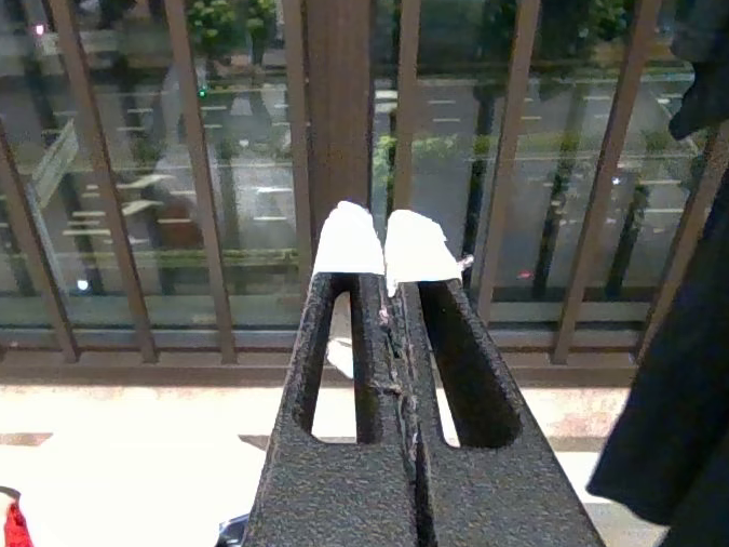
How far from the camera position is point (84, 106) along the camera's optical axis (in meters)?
0.81

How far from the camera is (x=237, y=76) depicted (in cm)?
80.3

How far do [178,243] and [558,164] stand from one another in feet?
1.70

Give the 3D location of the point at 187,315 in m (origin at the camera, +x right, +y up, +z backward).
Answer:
(-0.276, -0.063, -1.079)

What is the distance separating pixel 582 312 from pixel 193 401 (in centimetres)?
61.2

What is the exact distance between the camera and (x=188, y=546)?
79.9 cm

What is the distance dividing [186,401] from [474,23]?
0.71m

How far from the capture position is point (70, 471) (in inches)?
31.80

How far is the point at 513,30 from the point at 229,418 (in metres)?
0.69

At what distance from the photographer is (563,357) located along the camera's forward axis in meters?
1.09

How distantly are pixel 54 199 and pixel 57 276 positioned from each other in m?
0.14

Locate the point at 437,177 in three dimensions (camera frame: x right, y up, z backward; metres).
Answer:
(0.091, 0.122, -0.896)

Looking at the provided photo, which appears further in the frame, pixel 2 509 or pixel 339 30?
pixel 2 509

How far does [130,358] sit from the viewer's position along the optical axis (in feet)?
3.65

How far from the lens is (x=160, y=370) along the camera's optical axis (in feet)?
3.61

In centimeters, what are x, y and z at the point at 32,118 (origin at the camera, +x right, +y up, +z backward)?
(-40.7, 19.0, -83.3)

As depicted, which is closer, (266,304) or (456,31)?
(456,31)

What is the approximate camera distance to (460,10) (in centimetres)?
74.5

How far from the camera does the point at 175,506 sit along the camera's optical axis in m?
0.82

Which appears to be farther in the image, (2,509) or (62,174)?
(2,509)

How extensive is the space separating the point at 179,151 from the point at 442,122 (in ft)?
1.07
